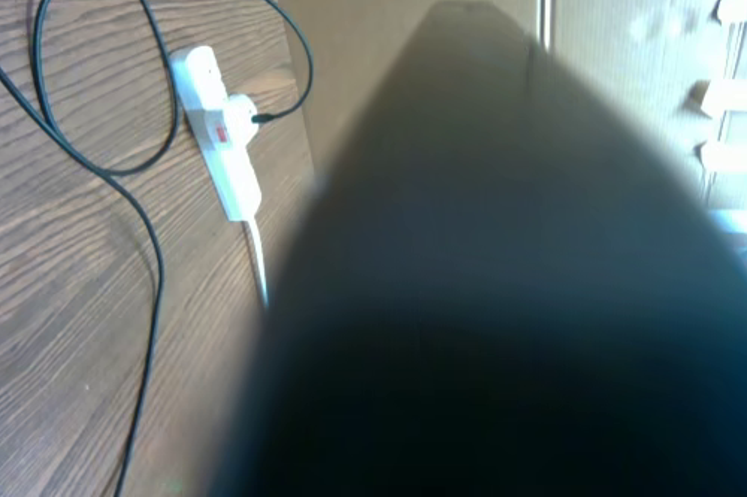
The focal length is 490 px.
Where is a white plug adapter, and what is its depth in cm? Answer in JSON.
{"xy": [220, 114], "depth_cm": 51.3}
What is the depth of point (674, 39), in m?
0.79
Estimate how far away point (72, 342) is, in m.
0.36
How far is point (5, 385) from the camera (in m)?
0.31
